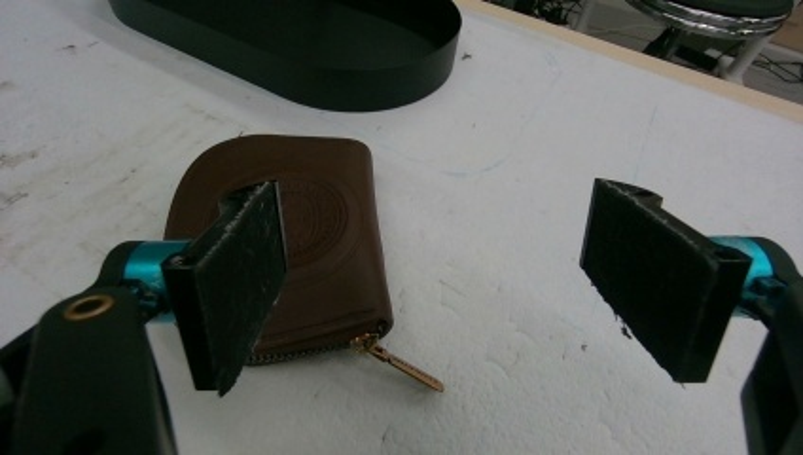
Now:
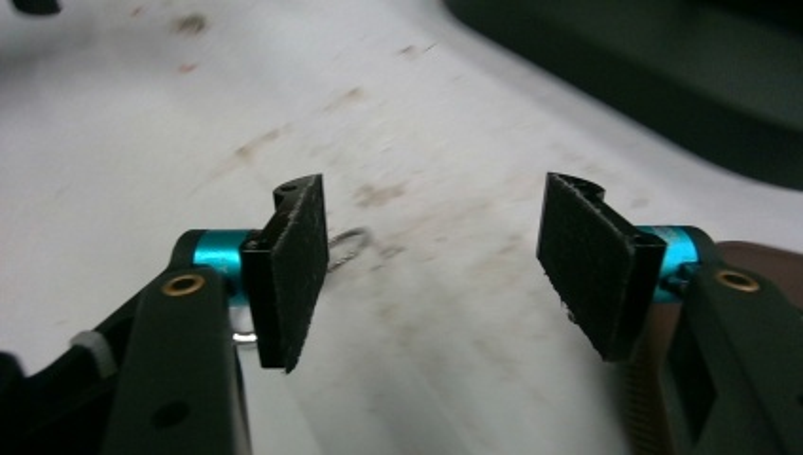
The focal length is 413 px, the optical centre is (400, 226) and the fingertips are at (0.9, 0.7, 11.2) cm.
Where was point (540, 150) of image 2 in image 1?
[172, 109]
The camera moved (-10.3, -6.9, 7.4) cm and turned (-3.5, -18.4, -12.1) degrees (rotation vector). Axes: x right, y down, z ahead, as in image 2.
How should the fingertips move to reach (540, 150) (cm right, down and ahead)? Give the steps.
Match in image 1: (172, 109)
Lens distortion: small
With the camera's turn undone = (172, 109) rotated by (3.5, 18.4, 12.1) degrees = (348, 66)
Disparity in x = 348 - 540 = -192 px
Pixels from centre = 348 - 400 = -52 px
Depth = (focal length * move right - pixels from centre * move ahead) / disparity = (413 * (-10.3) - (-52) * 7.4) / (-192) = (-4253.9 - (-384.8)) / (-192) = -3869.1 / (-192) = 20.2 cm
Right of the camera = (x - centre x) * depth / focal length = (540 - 400) * 20.2 / 413 = 6.8 cm
Down from the camera = (y - centre y) * depth / focal length = (150 - 226) * 20.2 / 413 = -3.7 cm
Offset = (right, down, depth) - fingertips = (6.8, -3.7, 20.2) - (0.9, 0.7, 11.2) = (5.9, -4.4, 9.0) cm
Between the fingers? no
